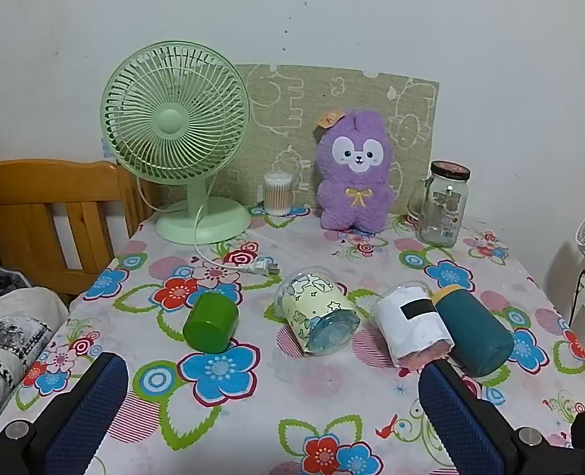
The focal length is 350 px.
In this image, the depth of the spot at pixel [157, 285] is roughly 464 mm.
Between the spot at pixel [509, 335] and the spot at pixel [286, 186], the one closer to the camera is the spot at pixel [509, 335].
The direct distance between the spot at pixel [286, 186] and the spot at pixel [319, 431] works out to 471 mm.
